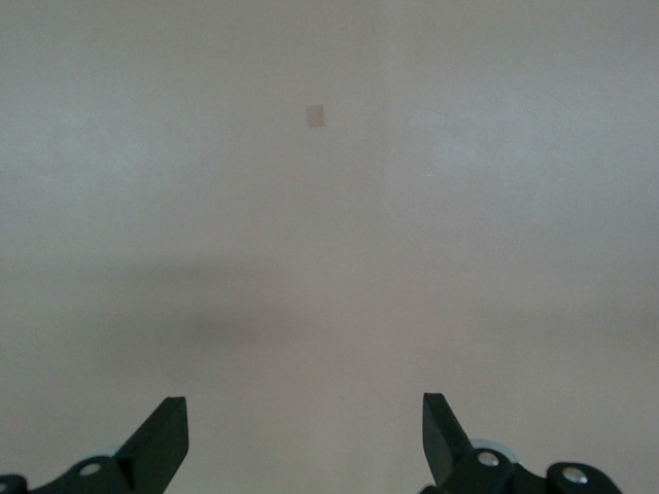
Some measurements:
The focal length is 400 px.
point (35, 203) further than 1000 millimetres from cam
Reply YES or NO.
NO
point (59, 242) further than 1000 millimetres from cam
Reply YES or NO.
NO
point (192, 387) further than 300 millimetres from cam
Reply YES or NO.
YES
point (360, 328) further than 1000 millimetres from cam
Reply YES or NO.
NO
